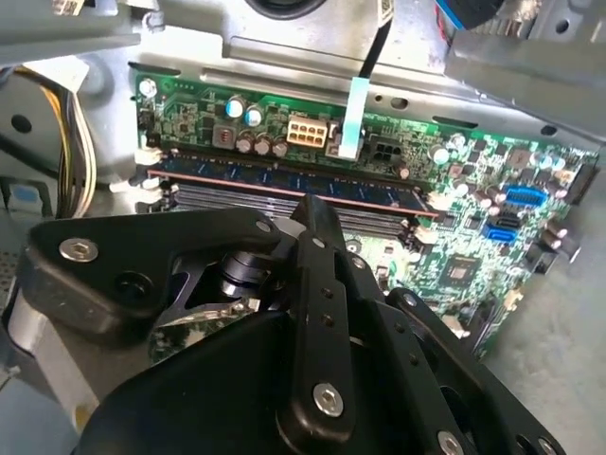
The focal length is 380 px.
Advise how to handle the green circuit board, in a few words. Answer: Gently, by its edges, avoiding the components.
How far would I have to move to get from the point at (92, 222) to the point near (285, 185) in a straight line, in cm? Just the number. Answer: 11
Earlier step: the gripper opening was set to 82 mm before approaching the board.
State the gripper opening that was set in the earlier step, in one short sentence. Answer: The gripper opening was set to 82 mm.
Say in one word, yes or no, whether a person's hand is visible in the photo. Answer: No
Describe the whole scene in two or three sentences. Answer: A black robotic gripper with exposed screws reaches over a green circuit board mounted in a metal case. The board carries long memory slots, capacitors, blue connectors and a white multi-pin socket. Bundled wires run along the left side, and a cable with a light blue strip hangs near the top.
